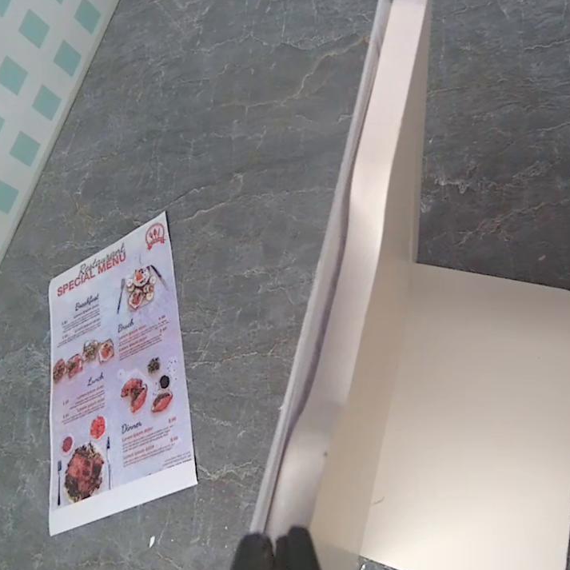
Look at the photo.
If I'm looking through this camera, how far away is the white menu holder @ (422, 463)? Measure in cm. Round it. approx. 29 centimetres
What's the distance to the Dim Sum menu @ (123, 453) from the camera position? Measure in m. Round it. approx. 0.40 metres
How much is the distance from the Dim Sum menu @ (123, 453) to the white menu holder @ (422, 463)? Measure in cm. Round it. approx. 22 centimetres
